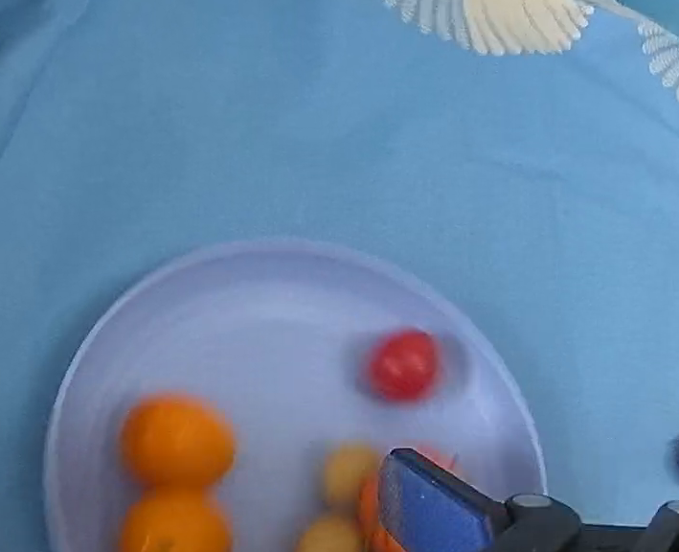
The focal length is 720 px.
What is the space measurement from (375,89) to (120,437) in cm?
26.2

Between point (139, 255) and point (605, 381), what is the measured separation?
24.0 cm

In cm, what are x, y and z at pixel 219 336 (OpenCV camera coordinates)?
(-4.6, 2.4, 27.5)

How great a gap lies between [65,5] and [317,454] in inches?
10.78

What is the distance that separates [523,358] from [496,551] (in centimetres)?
26.1

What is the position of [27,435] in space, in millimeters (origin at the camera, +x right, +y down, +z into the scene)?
(-108, 57, 228)

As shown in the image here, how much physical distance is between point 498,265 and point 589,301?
2.35 inches

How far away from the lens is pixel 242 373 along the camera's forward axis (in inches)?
10.72

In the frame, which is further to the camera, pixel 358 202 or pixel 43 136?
pixel 358 202

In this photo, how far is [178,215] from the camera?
31.1cm

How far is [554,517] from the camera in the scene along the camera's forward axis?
0.318 ft

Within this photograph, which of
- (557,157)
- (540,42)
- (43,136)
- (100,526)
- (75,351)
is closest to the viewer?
(100,526)

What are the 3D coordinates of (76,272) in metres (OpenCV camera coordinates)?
(-0.106, -0.001, 0.275)

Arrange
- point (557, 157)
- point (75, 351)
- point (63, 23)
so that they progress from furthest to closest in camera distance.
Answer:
point (557, 157)
point (63, 23)
point (75, 351)

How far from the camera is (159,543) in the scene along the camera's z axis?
0.665 feet

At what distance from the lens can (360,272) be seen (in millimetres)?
304

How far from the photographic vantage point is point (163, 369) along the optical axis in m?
0.257

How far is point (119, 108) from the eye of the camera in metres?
0.332

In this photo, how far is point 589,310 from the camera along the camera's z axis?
0.375 metres

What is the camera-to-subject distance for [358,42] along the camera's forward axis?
1.410 feet

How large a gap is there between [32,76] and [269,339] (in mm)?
175

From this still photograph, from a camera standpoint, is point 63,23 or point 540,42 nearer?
point 63,23

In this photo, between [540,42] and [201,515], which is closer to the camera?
[201,515]
